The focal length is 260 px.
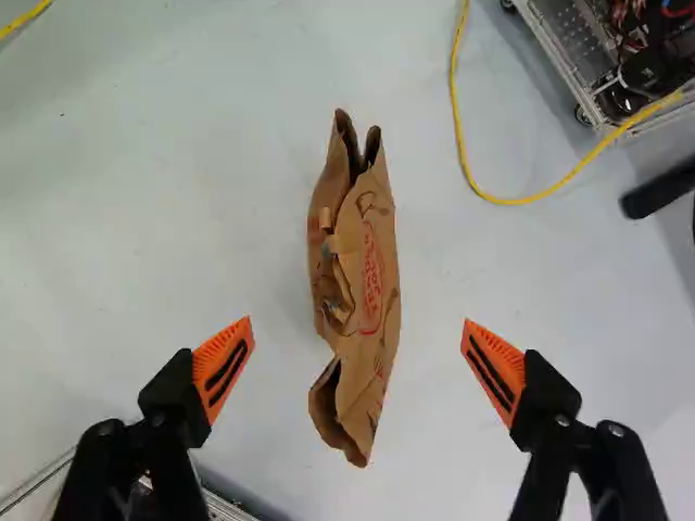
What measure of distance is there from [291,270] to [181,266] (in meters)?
0.231

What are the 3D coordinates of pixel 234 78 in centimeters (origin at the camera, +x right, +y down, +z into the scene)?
(-26.5, -41.6, 54.8)

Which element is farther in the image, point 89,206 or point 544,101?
point 544,101

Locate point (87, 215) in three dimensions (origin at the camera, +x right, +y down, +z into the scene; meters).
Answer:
(-0.566, -0.119, 0.529)

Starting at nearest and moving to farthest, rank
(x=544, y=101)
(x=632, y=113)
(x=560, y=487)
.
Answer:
(x=560, y=487), (x=632, y=113), (x=544, y=101)

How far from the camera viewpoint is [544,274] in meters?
0.632

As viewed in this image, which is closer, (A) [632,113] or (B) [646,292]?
(A) [632,113]

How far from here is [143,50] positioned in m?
0.528

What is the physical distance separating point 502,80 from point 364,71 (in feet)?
1.078

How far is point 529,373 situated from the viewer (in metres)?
0.125

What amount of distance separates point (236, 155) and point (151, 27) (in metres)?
0.329

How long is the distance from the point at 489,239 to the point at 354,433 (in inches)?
20.63

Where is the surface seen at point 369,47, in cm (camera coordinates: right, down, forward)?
(2.7, -50.5, 57.2)

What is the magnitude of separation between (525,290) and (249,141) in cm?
72.4

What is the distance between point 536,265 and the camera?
2.065ft

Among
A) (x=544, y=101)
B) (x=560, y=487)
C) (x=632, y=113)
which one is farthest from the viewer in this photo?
(x=544, y=101)

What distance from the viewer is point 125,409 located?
21.75 inches

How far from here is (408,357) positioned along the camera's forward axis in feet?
1.999

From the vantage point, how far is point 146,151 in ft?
1.760

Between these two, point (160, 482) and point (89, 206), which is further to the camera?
point (89, 206)

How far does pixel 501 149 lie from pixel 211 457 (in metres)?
0.980

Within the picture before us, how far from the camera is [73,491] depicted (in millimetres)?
78

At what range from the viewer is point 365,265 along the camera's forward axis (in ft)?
1.087
